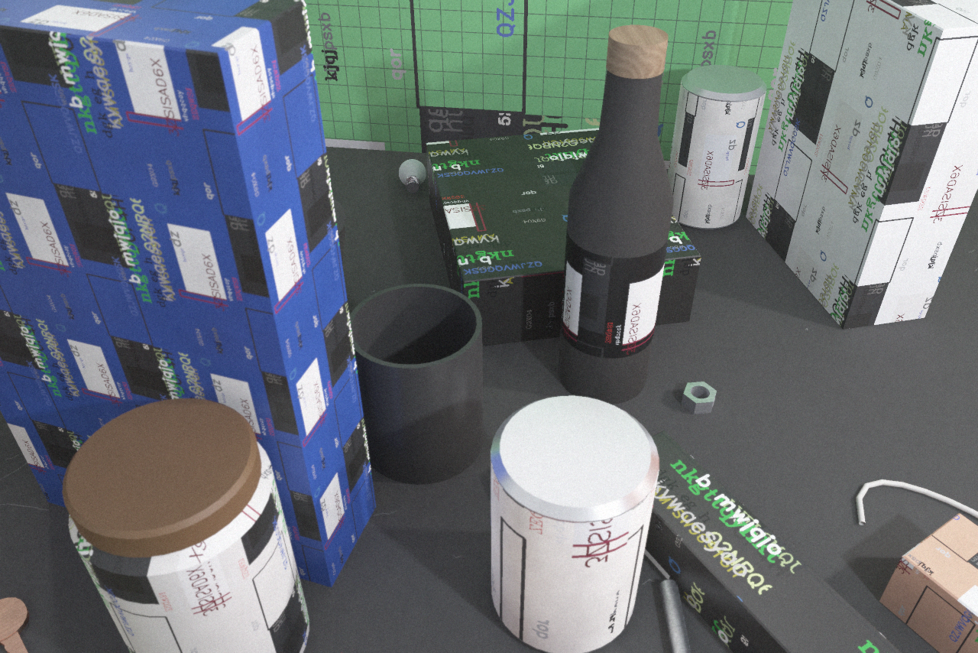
Of the jar seen at column 186, row 532 and the nut seen at column 698, row 392, the one sitting further away is the nut.
Between the surface at column 497, row 285 and the box seen at column 177, row 243, the one that lies farther from the camera is the surface at column 497, row 285.
In camera coordinates, the surface at column 856, row 647 has a depth of 0.37 metres.
The estimated depth of the can seen at column 569, row 521 from the camera is 0.34 metres.
Of the surface at column 338, row 502 and the surface at column 160, row 198, the one with the larger depth is the surface at column 338, row 502.
